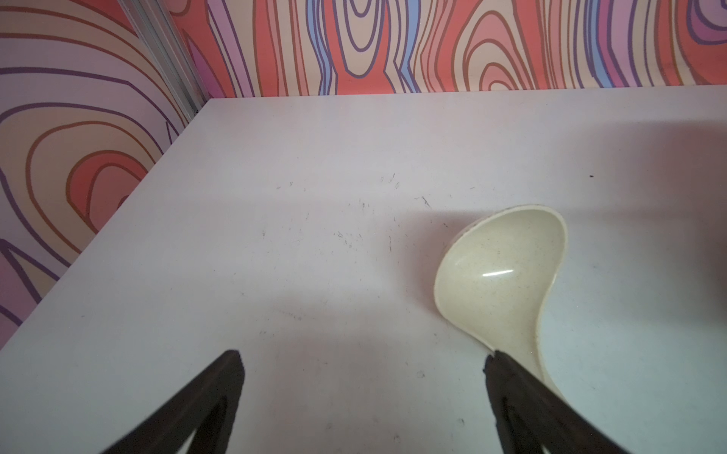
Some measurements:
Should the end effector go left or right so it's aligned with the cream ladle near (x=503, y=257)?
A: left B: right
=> B
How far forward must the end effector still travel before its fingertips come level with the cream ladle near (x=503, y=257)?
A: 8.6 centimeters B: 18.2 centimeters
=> A
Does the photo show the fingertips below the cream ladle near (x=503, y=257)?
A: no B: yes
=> B
